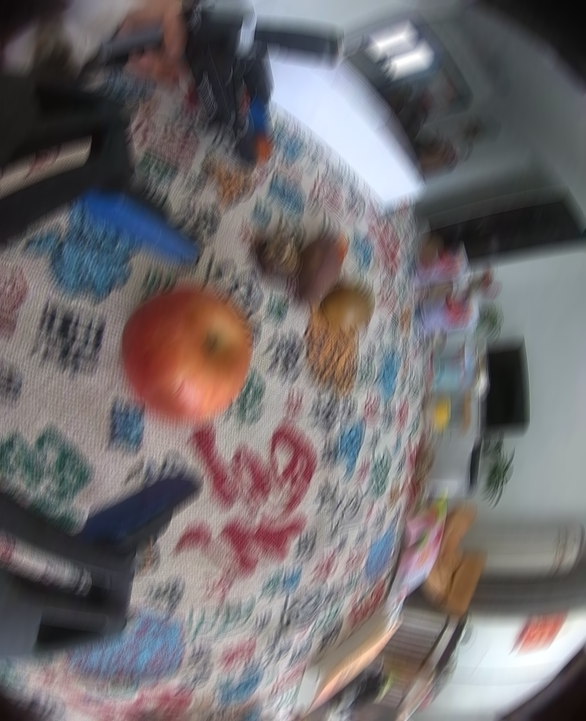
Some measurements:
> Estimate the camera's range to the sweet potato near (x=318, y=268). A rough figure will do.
~222 millimetres
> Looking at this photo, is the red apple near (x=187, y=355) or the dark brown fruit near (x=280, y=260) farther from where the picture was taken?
The dark brown fruit
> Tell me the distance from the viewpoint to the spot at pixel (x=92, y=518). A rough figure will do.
~62 millimetres
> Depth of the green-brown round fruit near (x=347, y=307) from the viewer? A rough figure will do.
~239 millimetres
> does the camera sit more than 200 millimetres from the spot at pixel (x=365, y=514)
Yep
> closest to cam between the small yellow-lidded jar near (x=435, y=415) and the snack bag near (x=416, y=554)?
The snack bag
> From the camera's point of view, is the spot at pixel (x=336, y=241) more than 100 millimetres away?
Yep
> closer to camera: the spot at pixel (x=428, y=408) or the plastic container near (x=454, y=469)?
The plastic container near (x=454, y=469)
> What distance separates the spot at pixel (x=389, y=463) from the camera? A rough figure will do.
~344 millimetres
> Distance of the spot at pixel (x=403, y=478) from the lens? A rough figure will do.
~380 millimetres
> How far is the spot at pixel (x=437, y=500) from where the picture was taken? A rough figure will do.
~415 millimetres
